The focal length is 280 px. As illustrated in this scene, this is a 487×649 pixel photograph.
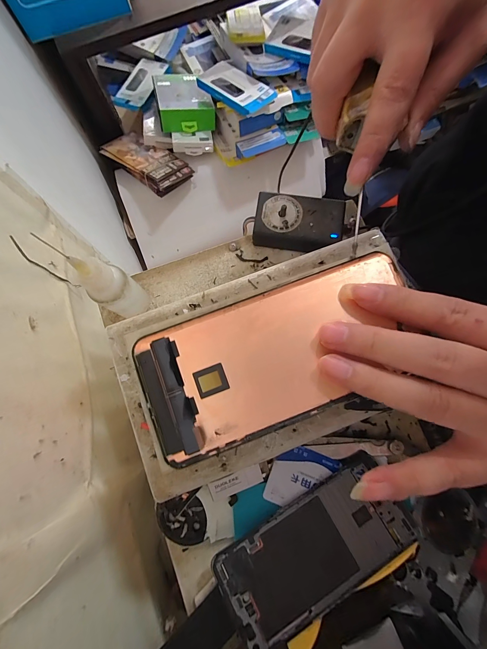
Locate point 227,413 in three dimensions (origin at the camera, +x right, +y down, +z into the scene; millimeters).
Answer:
(-9, 48, 155)

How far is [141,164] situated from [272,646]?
88.1 centimetres

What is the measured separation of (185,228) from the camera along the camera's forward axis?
0.829 metres

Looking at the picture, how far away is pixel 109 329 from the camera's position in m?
0.221

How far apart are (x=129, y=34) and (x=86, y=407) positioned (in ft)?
2.514

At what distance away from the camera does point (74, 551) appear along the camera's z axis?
0.229 m

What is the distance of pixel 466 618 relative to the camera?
0.256 metres

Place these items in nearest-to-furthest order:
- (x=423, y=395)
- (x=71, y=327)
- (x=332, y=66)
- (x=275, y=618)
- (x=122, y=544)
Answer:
(x=423, y=395)
(x=332, y=66)
(x=275, y=618)
(x=122, y=544)
(x=71, y=327)

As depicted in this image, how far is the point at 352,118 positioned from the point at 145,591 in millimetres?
463

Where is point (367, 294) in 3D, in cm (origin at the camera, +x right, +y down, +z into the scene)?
(6.9, -1.7, 15.9)

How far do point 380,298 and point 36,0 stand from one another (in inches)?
33.38

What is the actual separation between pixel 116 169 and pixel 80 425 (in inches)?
30.69

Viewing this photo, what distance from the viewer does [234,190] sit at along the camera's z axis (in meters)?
0.825

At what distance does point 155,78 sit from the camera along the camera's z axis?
2.492ft

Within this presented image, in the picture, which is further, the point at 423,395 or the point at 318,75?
the point at 318,75

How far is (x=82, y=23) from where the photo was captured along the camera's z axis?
597 millimetres

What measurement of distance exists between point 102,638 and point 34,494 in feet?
0.461

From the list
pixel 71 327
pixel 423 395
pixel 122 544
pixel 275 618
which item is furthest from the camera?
pixel 71 327

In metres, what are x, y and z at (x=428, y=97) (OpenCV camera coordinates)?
(0.113, -0.139, 0.174)

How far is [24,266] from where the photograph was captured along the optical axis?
30.2cm

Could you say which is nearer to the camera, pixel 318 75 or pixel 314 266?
pixel 318 75

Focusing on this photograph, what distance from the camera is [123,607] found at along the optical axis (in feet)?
0.882

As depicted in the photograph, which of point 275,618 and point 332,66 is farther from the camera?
point 275,618
